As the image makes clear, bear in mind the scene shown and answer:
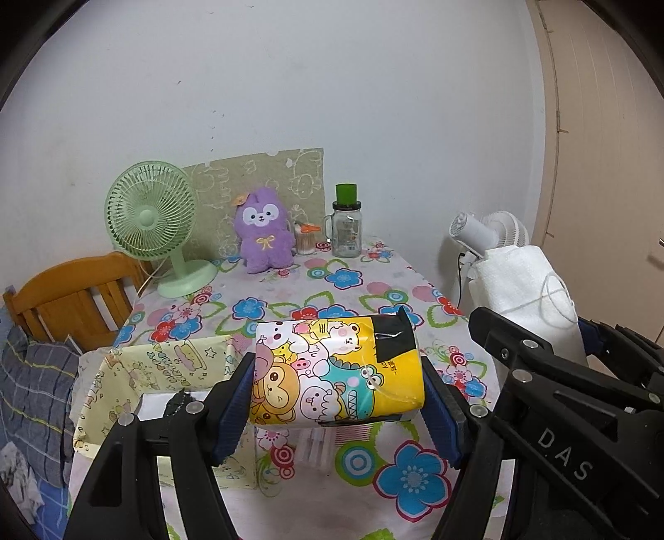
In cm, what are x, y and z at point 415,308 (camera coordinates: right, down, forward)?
(15.5, 3.5, 47.1)

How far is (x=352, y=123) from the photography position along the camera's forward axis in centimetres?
61.6

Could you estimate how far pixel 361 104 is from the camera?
58.7 cm

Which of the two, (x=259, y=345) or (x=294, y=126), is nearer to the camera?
(x=259, y=345)

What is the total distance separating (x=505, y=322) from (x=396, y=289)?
0.438m

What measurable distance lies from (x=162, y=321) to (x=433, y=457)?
54.2 centimetres

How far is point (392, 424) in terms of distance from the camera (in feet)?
0.896

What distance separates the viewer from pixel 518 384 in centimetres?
5.6

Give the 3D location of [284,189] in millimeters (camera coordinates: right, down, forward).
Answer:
(-141, -283, 668)

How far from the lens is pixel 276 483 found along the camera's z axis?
0.210 m

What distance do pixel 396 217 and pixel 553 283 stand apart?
752mm

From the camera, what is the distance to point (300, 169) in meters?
0.652

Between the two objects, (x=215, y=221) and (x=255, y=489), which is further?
(x=215, y=221)

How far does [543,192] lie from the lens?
86.0 cm

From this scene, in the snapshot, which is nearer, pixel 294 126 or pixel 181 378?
pixel 181 378

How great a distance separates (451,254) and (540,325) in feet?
3.111

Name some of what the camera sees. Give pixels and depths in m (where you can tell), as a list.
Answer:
- small jar (305, 241): 0.678 m
- green lid (346, 195): 0.591 m
- purple plush toy (262, 233): 0.592 m
- wooden chair (71, 303)
- pale yellow printed box (125, 374): 0.252 m
- yellow tissue pack (336, 370): 0.099 m

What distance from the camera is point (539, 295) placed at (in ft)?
0.327
